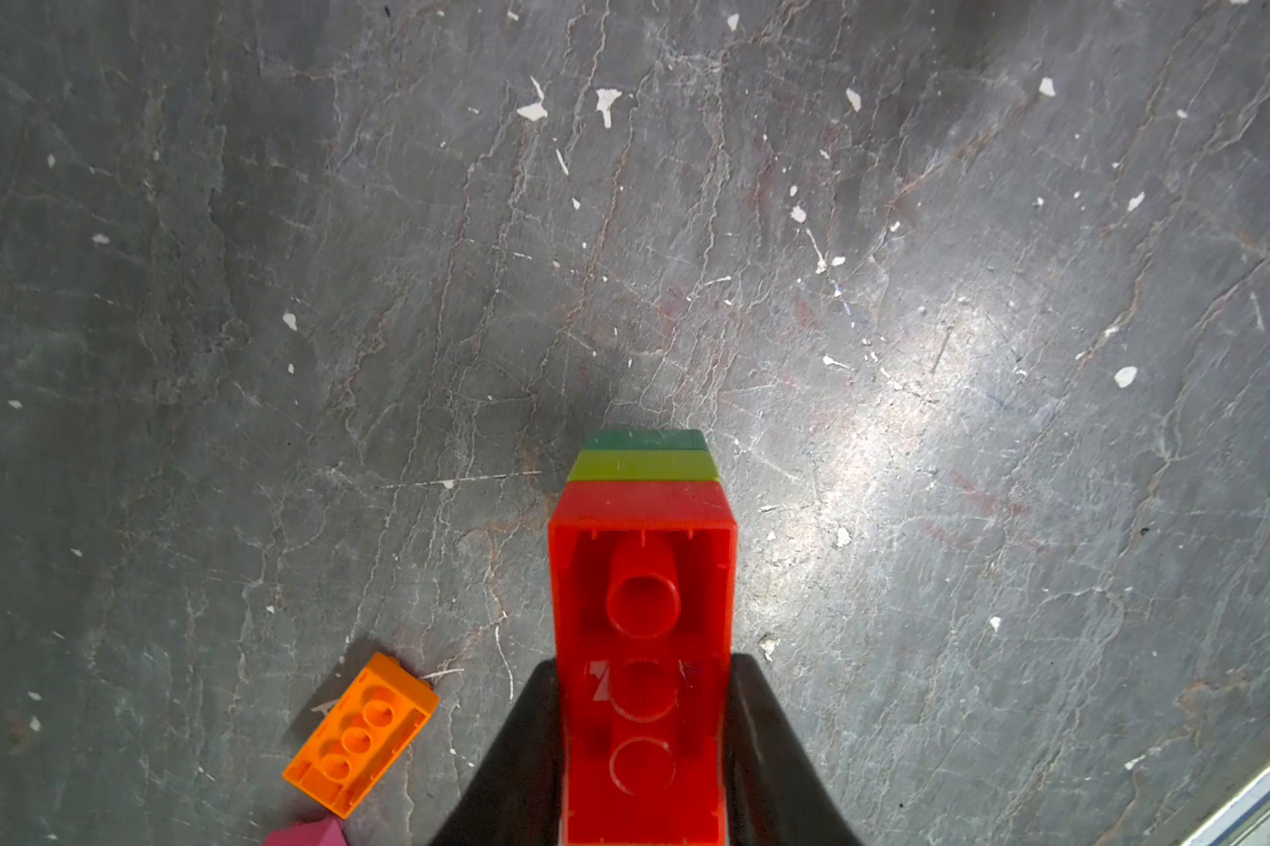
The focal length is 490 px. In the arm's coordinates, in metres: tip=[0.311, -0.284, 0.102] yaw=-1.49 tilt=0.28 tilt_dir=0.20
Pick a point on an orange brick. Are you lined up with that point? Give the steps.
Orange brick: at (386, 706)
Spot straight below the gripper: (645, 693)
Error right in the picture ≈ -0.110 m
Error up in the picture ≈ -0.077 m
Picture right, in the arm's axes = (cos(yaw), sin(yaw)) = (cos(-1.49), sin(-1.49)) = (0.081, -0.997)
Picture up, in the arm's axes = (-sin(yaw), cos(yaw)) = (0.997, 0.081)
Move = error right × picture right + error up × picture up = -0.110 × (0.081, -0.997) + (-0.077) × (0.997, 0.081) = (-0.086, 0.103) m
Goal = tip + move = (0.311, -0.284) + (-0.086, 0.103) = (0.225, -0.181) m
Length of the move = √((-0.086)² + 0.103²) = 0.134 m
Lined up (within 0.02 m)? 0.134 ≥ 0.02, so no
